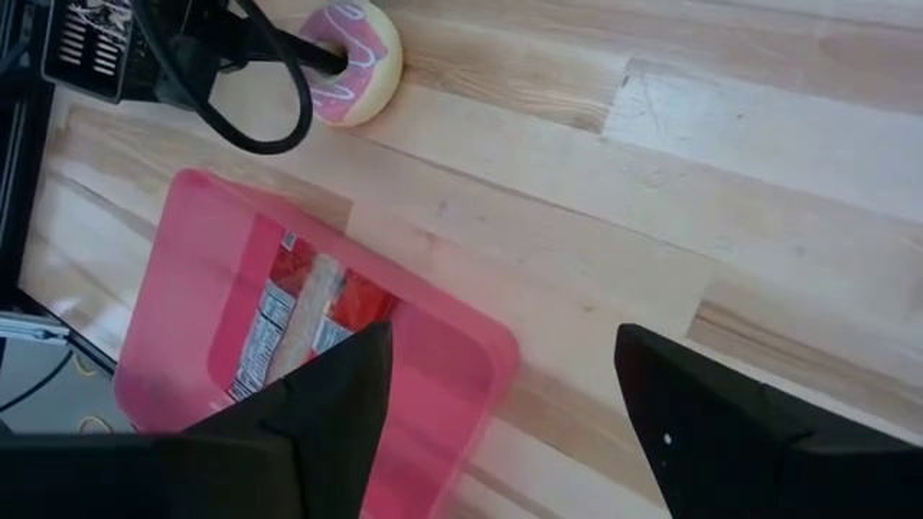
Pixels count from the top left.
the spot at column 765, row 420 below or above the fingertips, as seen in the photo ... below
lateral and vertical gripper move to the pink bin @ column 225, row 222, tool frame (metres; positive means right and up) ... [-0.190, -0.040]
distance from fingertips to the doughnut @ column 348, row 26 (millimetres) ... 266
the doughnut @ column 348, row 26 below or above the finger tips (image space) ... above
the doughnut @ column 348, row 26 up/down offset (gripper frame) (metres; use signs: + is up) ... 0.092
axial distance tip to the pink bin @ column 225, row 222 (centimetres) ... 24.4
